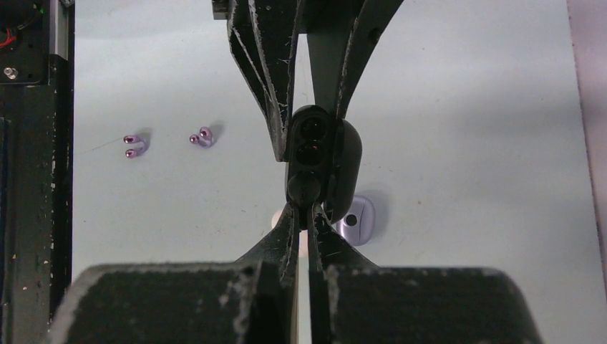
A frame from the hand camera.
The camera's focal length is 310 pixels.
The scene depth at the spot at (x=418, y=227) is 16.2 inches.
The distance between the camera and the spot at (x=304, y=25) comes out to 7.3 inches.
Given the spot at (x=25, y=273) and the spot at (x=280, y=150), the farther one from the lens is the spot at (x=25, y=273).
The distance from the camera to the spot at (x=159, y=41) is 16.5 inches.
